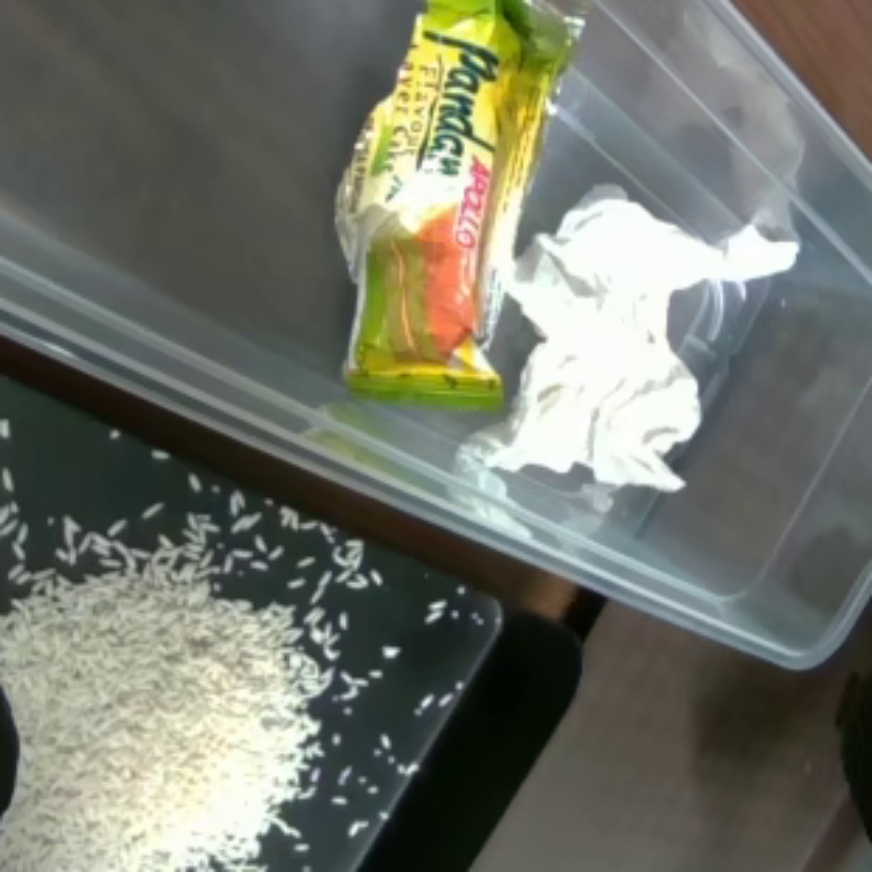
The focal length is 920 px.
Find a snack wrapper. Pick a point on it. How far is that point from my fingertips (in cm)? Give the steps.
Where the fingertips would meet: pixel (411, 713), depth: about 9.5 cm
Snack wrapper: pixel (454, 133), depth: about 24.5 cm
Forward = object depth - fingertip depth = 24.5 - 9.5 = 15.0 cm
Right of the fingertips: about 1.0 cm
Down from the fingertips: about -10.3 cm
Straight-line distance = sqrt(forward^2 + right^2 + down^2) = sqrt(15.0^2 + 1.0^2 + (-10.3)^2) = 18.2 cm
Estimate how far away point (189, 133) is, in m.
0.256
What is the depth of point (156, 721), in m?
0.301
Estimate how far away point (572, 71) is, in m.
0.301
